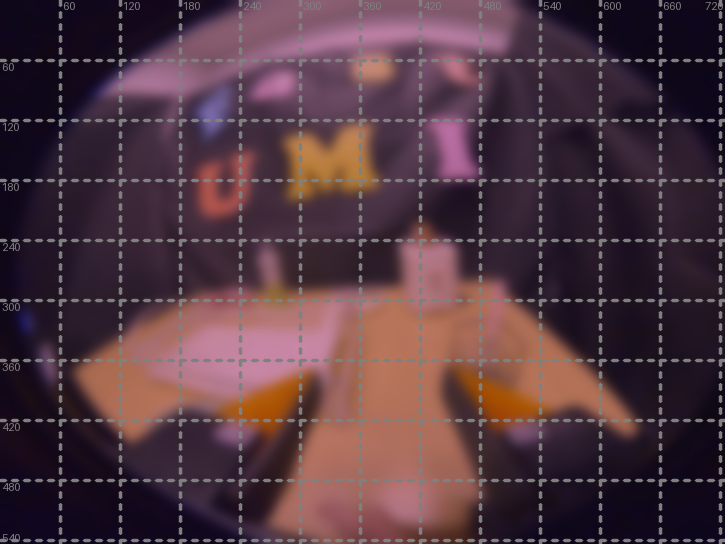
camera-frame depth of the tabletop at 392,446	20 centimeters
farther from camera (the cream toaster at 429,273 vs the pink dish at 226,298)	the pink dish
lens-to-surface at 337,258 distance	89 centimeters
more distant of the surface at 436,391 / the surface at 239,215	the surface at 239,215
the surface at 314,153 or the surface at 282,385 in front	the surface at 282,385
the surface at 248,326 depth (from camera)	55 centimeters
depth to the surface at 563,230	69 centimeters
